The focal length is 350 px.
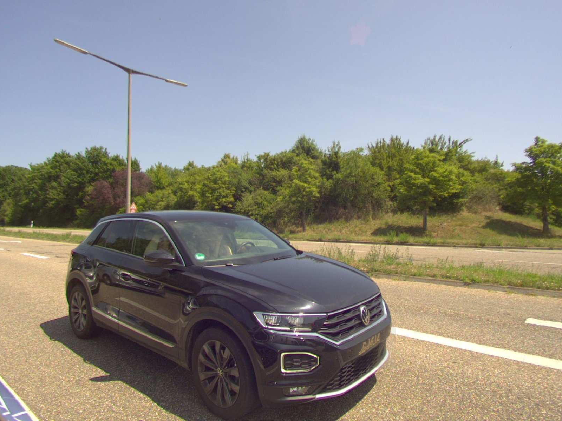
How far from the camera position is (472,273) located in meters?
7.77

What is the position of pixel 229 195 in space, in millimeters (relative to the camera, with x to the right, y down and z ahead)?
(-5087, -1454, 34481)

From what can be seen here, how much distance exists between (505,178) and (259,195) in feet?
76.4

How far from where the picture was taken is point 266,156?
36.8m

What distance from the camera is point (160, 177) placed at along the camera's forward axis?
1916 inches

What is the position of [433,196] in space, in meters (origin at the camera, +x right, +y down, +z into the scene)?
(11.17, -1.02, 26.07)

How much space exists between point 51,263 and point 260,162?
95.6ft

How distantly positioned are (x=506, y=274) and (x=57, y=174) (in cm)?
6893

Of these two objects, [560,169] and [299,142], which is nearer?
[560,169]

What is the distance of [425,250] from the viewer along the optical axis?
15634 mm

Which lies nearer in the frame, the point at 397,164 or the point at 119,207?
the point at 397,164

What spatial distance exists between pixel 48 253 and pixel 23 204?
62262mm

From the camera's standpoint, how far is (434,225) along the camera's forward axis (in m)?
27.7

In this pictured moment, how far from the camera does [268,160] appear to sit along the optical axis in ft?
121

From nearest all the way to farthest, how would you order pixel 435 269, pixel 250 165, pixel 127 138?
1. pixel 435 269
2. pixel 127 138
3. pixel 250 165

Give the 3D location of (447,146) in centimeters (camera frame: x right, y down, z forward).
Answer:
(1732, -648, 3707)

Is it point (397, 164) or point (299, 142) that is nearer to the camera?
point (397, 164)

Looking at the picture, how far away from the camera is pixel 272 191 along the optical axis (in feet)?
119

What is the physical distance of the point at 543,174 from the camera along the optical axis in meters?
26.6

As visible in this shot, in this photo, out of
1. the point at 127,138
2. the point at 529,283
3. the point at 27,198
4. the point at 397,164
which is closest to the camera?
the point at 529,283

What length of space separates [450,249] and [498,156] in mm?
31738

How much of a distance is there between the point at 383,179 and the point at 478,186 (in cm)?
882

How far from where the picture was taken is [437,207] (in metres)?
30.3
